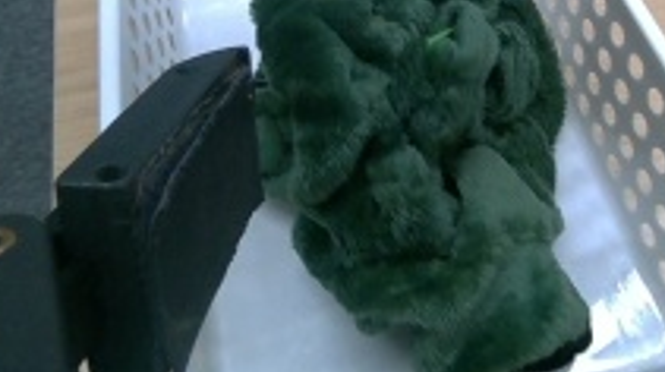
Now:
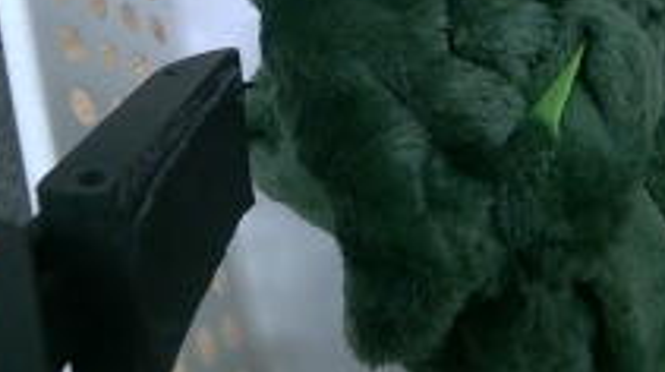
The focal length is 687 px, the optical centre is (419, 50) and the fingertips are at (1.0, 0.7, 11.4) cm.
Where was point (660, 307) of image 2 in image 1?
[503, 205]
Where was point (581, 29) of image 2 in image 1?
[451, 14]
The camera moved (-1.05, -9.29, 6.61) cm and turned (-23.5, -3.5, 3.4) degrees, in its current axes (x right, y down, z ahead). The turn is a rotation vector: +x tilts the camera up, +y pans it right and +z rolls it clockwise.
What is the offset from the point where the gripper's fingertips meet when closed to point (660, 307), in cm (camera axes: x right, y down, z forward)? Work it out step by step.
Match in image 1: (503, 205)
Lens distortion: small
Corrected for the turn = (503, 205) rotated by (23.5, 3.5, -3.4) degrees = (547, -87)
Shift in y = -87 - 307 = -394 px
Pixels from centre = -87 - 50 = -137 px
Depth = (focal length · move down - pixels from centre · move ahead) / shift = (687 · (-9.29) - (-137) · 6.61) / (-394) = (-6382.23 - (-905.57)) / (-394) = -5476.66 / (-394) = 13.9 cm
Right of the camera = (x - centre x) · depth / focal length = (660 - 419) · 13.9 / 687 = 4.9 cm
Down from the camera = (y - centre y) · depth / focal length = (307 - 50) · 13.9 / 687 = 5.2 cm
Offset = (right, down, depth) - fingertips = (4.9, 5.2, 13.9) - (1.0, 0.7, 11.4) = (3.9, 4.5, 2.5) cm
If I closed now, would that point be between the fingertips? no
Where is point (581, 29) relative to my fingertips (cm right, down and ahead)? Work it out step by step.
Match in image 1: (451, 14)
Lens distortion: small
Corrected for the turn = (451, 14) rotated by (23.5, 3.5, -3.4) degrees = (488, -297)
Shift in y = -297 - 29 = -326 px
Pixels from centre = -297 - 50 = -347 px
Depth = (focal length · move down - pixels from centre · move ahead) / shift = (687 · (-9.29) - (-347) · 6.61) / (-326) = (-6382.23 - (-2293.67)) / (-326) = -4088.56 / (-326) = 12.5 cm
Right of the camera = (x - centre x) · depth / focal length = (581 - 419) · 12.5 / 687 = 2.9 cm
Down from the camera = (y - centre y) · depth / focal length = (29 - 50) · 12.5 / 687 = -0.4 cm
Offset = (right, down, depth) - fingertips = (2.9, -0.4, 12.5) - (1.0, 0.7, 11.4) = (1.9, -1.1, 1.1) cm
If I closed now, would that point be between the fingertips? maybe
